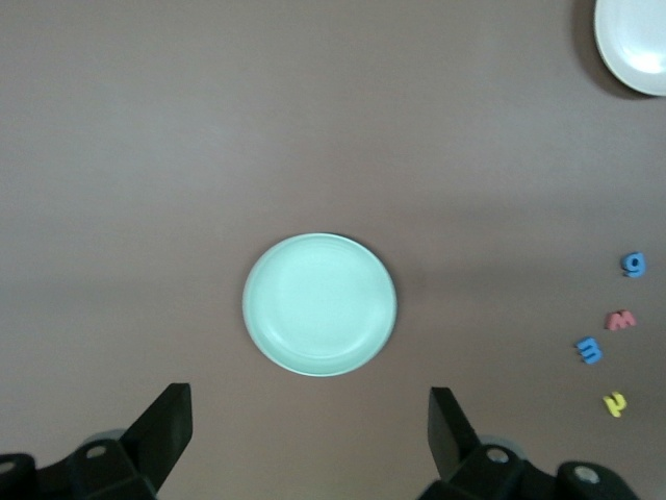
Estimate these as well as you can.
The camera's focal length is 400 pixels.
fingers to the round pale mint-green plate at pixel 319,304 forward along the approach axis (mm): 391
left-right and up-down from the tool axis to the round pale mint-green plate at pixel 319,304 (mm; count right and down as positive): [-13, 41]
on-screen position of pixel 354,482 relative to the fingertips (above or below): below
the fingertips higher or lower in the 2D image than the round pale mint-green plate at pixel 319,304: lower
